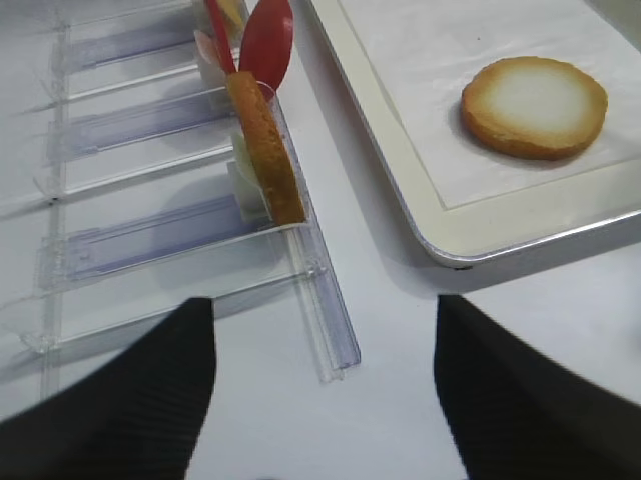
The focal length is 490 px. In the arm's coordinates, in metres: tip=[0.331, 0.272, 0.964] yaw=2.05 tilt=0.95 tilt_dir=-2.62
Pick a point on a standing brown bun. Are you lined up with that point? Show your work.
Standing brown bun: at (270, 150)
Where the gripper would land, going straight down: (339, 451)
Error right in the image ≈ -0.031 m
Error up in the image ≈ 0.133 m
Image right, in the arm's axes = (cos(yaw), sin(yaw)) = (cos(2.05), sin(2.05)) = (-0.461, 0.887)
Image up, in the arm's axes = (-sin(yaw), cos(yaw)) = (-0.887, -0.461)
Move = error right * image right + error up * image up = -0.031 * (-0.461, 0.887) + 0.133 * (-0.887, -0.461) = (-0.104, -0.089) m
New position = tip + move = (0.331, 0.272) + (-0.104, -0.089) = (0.227, 0.183) m
Distance to move = sqrt((-0.104)^2 + (-0.089)^2) = 0.137 m
Lined up (within 0.02 m)? 0.137 >= 0.02, so no
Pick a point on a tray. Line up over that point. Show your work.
Tray: at (401, 150)
Where the gripper would land, going straight down: (339, 451)
Error right in the image ≈ 0.054 m
Error up in the image ≈ 0.205 m
Image right, in the arm's axes = (cos(yaw), sin(yaw)) = (cos(2.05), sin(2.05)) = (-0.461, 0.887)
Image up, in the arm's axes = (-sin(yaw), cos(yaw)) = (-0.887, -0.461)
Move = error right * image right + error up * image up = 0.054 * (-0.461, 0.887) + 0.205 * (-0.887, -0.461) = (-0.207, -0.047) m
New position = tip + move = (0.331, 0.272) + (-0.207, -0.047) = (0.124, 0.225) m
Distance to move = sqrt((-0.207)^2 + (-0.047)^2) = 0.212 m
Already lined up (within 0.02 m)? 0.212 >= 0.02, so no
